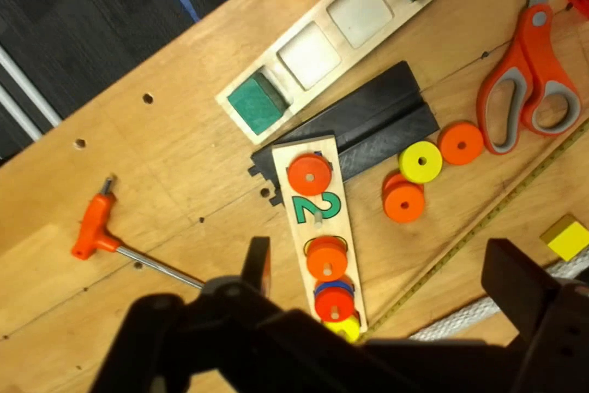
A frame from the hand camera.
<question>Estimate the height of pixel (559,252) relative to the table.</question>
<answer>0.6 inches.</answer>
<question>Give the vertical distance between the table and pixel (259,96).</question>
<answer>1.7 inches.</answer>
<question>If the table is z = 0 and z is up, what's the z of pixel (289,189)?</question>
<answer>1.1 inches.</answer>
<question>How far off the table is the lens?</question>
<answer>13.8 inches.</answer>
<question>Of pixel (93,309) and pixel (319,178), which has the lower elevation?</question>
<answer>Pixel (93,309).</answer>
